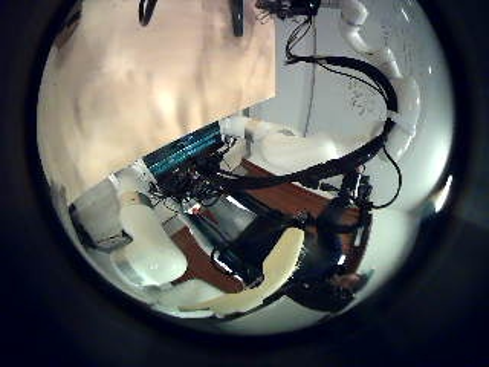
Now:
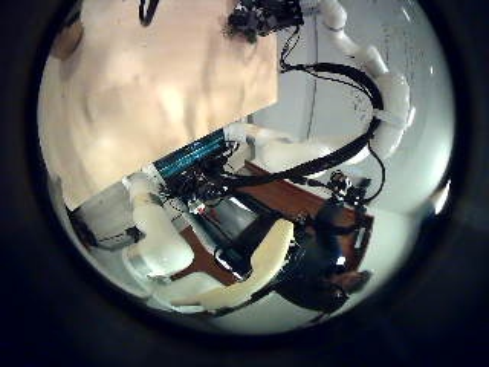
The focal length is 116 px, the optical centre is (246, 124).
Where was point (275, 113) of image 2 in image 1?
[272, 110]
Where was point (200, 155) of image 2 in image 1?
[194, 151]
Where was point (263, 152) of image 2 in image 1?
[262, 147]
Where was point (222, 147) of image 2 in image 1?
[217, 143]
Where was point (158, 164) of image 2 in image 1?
[148, 160]
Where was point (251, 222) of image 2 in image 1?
[250, 222]
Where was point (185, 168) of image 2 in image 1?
[178, 166]
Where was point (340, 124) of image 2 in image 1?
[338, 120]
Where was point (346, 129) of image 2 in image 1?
[344, 125]
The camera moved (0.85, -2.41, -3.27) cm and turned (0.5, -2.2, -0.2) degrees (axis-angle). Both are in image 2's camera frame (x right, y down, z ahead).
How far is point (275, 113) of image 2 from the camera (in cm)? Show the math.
In image 1: (272, 110)
Lens distortion: small
Without the rotation = (272, 110) rotated by (-0.5, 2.2, 0.2) degrees = (277, 111)
Parallax in x = 277 - 275 = 2 px, too small to triangulate
Estimated depth ≈ 130.4 cm
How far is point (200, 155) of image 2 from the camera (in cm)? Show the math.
In image 1: (194, 151)
Lens distortion: small
Without the rotation = (194, 151) rotated by (-0.5, 2.2, 0.2) degrees = (199, 151)
Parallax in y = 151 - 155 = -4 px, too small to triangulate
Estimated depth ≈ 47.2 cm
